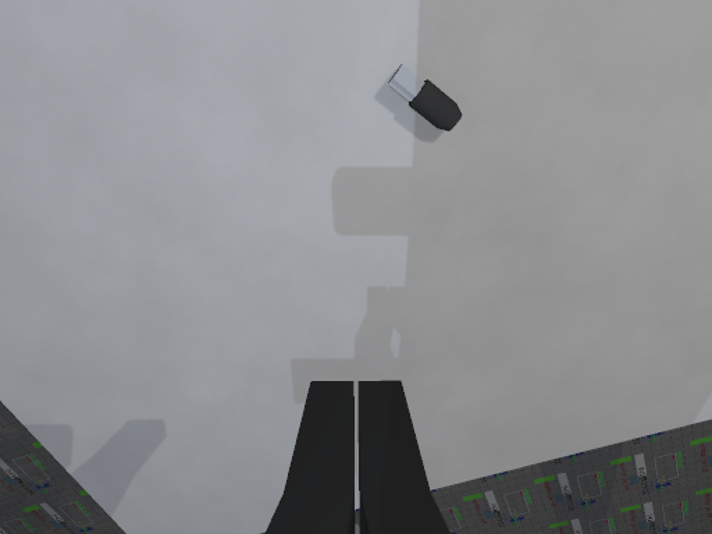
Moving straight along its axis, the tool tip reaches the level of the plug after 162 mm.
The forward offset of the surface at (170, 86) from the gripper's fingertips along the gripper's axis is 179 mm.
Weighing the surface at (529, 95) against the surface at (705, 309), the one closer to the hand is the surface at (529, 95).
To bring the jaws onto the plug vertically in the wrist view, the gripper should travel 59 mm up.
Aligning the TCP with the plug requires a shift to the right.
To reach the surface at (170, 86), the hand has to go left.
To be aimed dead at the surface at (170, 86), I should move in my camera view up.
